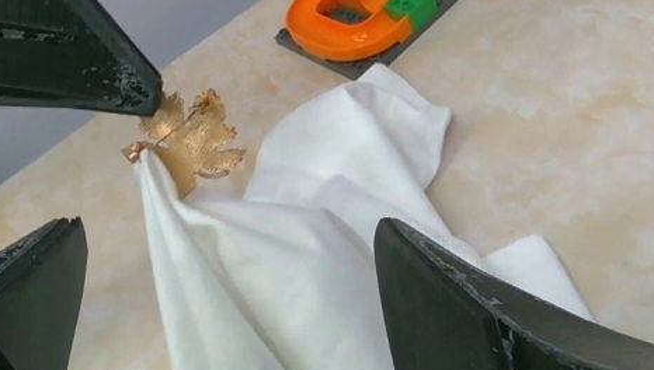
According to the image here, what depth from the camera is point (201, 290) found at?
0.214m

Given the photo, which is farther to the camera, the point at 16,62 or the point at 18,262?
the point at 16,62

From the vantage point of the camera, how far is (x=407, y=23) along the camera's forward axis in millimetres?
525

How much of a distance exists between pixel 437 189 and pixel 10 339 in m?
0.369

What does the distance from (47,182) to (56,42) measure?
0.458 metres

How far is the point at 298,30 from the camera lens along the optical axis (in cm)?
56.2

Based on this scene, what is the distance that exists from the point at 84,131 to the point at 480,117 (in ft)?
1.331

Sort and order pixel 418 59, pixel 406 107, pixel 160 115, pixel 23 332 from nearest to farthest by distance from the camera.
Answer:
pixel 23 332 < pixel 160 115 < pixel 406 107 < pixel 418 59

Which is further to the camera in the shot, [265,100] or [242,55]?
[242,55]

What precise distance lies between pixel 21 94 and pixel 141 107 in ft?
0.130

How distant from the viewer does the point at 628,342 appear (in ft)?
0.281

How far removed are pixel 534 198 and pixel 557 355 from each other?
355 mm

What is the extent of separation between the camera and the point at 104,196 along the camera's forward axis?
1.808 ft

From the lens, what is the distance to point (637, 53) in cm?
45.8

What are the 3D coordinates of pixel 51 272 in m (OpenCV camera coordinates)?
(-0.055, 0.018, 0.116)

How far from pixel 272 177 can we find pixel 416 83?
14.9cm

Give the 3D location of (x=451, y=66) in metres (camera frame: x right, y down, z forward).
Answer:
(0.099, -0.097, 0.509)

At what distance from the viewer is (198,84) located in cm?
60.8

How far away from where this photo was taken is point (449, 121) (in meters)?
0.460

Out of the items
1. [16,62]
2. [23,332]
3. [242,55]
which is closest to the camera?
[23,332]

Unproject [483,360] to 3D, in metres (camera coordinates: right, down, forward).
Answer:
(0.021, 0.024, 0.089)

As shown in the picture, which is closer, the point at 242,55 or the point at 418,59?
the point at 418,59

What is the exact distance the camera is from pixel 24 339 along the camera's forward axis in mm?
102
